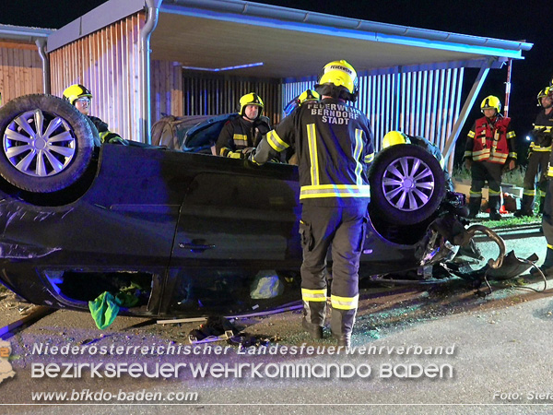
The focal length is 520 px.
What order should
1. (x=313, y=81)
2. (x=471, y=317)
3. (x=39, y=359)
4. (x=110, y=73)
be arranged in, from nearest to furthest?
(x=39, y=359) → (x=471, y=317) → (x=110, y=73) → (x=313, y=81)

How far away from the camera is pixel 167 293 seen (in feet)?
11.4

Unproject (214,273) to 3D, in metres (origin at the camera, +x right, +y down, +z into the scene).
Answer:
(-0.42, 0.45, 3.58)

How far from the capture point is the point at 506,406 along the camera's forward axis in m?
2.92

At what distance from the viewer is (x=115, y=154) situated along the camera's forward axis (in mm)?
3335

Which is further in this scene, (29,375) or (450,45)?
(450,45)

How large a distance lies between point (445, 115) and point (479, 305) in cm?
640

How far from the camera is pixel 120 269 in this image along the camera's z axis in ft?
11.0

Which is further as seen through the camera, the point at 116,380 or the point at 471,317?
the point at 471,317

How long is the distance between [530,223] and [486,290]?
3697 millimetres

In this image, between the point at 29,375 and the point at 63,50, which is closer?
the point at 29,375

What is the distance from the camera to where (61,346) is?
11.7 feet

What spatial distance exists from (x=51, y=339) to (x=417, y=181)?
117 inches

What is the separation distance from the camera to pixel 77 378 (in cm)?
317

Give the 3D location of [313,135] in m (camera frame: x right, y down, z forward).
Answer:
(0.26, -0.50, 3.65)

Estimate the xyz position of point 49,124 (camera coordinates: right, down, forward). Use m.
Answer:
(-1.37, -0.50, 3.18)

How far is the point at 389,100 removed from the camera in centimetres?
1135

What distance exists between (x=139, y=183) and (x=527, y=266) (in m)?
3.79

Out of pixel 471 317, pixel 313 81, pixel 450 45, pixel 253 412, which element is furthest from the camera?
pixel 313 81

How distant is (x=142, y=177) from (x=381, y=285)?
7.89 feet

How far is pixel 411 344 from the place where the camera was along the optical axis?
3.73 metres

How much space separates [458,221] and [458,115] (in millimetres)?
6333

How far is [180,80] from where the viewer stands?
1135 centimetres
